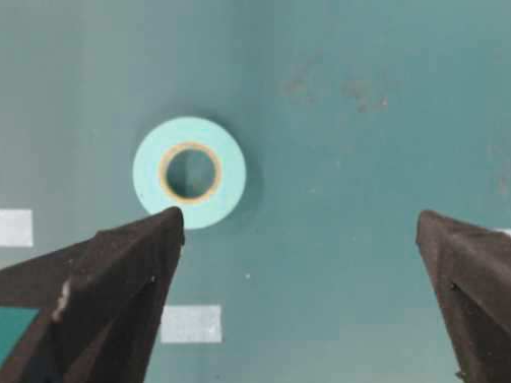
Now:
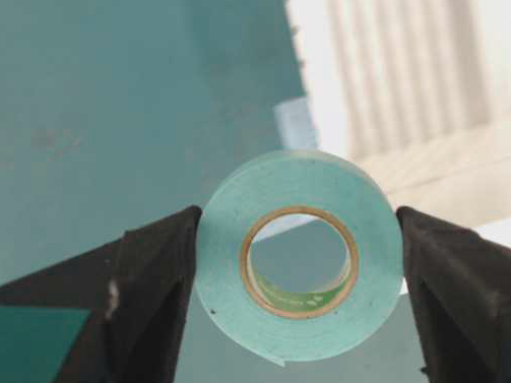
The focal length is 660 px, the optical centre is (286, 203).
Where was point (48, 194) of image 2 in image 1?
[335, 152]
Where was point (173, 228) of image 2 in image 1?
on the gripper
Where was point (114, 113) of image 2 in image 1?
[429, 93]
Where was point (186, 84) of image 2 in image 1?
[509, 89]
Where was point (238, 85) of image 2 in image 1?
out of view
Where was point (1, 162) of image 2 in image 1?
[304, 105]
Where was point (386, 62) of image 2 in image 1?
out of view
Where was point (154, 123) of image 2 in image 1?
[465, 116]
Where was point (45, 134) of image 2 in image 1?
[356, 92]
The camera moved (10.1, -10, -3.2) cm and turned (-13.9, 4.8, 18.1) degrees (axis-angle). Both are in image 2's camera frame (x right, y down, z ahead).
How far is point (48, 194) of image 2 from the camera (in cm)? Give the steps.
Same point in image 1: (335, 152)
Lens distortion: small
Without the rotation = (335, 152) rotated by (13.9, -4.8, -18.1) degrees = (236, -17)
Disparity in y = -17 − 194 = -211 px
Pixels from centre = -17 − 203 = -220 px
Depth = (focal length × move down − pixels from centre × move ahead) / disparity = (660 × (-10) − (-220) × (-3.2)) / (-211) = (-6600 − 704) / (-211) = -7304 / (-211) = 34.6 cm
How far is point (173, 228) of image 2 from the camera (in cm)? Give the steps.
Same point in image 1: it moves with the camera, so can't triangulate
Depth by eye ≈ 13.3 cm
